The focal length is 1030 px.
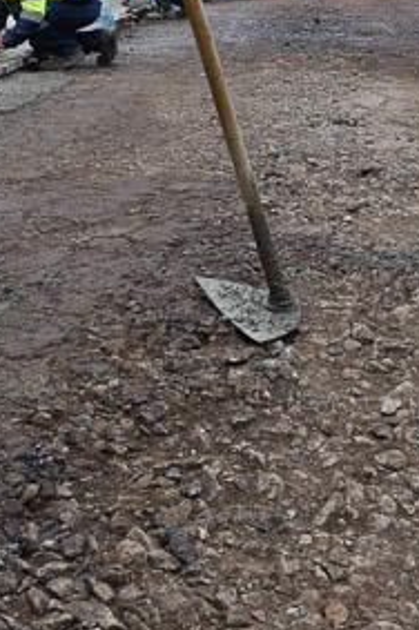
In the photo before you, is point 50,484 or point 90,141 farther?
point 90,141

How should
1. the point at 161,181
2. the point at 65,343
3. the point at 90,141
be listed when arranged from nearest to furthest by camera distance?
the point at 65,343, the point at 161,181, the point at 90,141

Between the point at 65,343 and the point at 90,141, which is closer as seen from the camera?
the point at 65,343

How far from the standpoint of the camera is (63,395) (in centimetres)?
277

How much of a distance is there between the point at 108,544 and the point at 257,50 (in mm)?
7095

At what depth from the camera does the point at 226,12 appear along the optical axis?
39.0 feet

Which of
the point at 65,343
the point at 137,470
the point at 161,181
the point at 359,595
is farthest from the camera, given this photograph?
the point at 161,181

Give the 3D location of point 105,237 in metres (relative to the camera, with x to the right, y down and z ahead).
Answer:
(-0.40, -0.30, 3.97)

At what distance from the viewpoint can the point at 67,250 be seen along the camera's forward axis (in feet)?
12.6

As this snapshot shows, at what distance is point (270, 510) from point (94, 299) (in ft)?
4.07

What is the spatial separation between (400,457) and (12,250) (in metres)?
1.89

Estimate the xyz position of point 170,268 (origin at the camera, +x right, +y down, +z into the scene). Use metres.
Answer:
(-0.14, -0.17, 3.62)

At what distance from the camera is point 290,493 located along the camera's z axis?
238 cm

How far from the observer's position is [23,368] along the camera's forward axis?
2.92m

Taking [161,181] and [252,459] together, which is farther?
[161,181]

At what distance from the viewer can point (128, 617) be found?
202 cm

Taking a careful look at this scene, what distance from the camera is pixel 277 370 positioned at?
9.49 feet

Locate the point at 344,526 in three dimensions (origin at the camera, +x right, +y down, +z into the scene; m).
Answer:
(0.28, 0.44, 2.28)

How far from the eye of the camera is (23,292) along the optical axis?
3.45 m

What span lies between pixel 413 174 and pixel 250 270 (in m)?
1.47

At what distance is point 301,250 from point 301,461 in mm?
1400

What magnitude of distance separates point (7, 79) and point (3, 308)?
5.22 m

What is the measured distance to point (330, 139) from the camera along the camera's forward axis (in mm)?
5394
